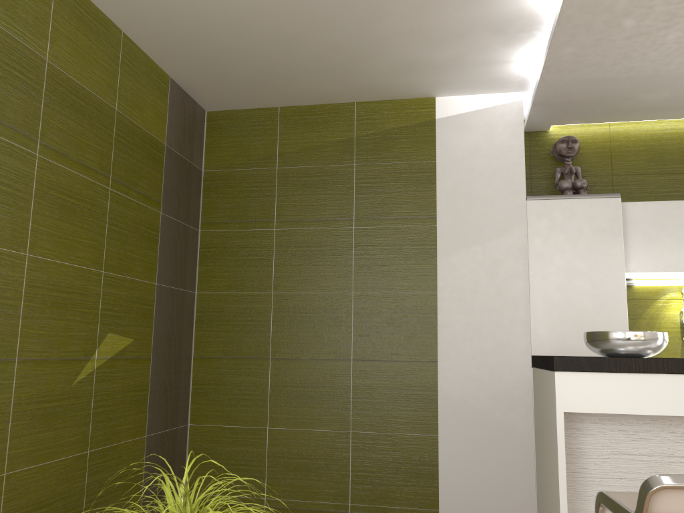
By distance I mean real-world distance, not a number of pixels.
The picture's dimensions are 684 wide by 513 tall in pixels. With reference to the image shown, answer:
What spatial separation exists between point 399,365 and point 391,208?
0.97 metres

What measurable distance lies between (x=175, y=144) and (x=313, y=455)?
6.79 feet

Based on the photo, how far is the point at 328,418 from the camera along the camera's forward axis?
11.8 ft

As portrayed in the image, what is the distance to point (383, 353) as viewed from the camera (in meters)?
3.60

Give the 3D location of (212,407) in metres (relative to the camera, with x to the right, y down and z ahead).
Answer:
(-0.82, 0.95, 3.75)

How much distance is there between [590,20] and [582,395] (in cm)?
173

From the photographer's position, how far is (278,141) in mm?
3947

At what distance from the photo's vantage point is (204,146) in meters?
4.04

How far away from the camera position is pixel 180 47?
322 cm

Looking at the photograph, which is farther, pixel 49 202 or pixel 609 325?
pixel 609 325

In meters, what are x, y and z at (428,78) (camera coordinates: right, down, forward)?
(0.52, -1.06, 3.53)

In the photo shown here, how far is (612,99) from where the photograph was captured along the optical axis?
11.8 ft

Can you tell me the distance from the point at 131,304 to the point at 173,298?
0.47 meters

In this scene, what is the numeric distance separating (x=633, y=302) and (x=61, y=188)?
3387 mm

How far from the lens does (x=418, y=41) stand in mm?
3117

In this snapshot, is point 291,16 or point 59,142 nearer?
point 59,142

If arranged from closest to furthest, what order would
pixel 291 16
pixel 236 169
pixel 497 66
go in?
pixel 291 16 < pixel 497 66 < pixel 236 169

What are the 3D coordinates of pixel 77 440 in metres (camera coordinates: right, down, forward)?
(-1.19, 0.83, 2.66)

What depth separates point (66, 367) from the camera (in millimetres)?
2589

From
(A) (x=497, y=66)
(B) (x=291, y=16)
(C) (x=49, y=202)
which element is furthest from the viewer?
(A) (x=497, y=66)

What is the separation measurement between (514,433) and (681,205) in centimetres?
169

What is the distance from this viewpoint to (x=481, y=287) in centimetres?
355

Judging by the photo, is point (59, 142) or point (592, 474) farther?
point (59, 142)
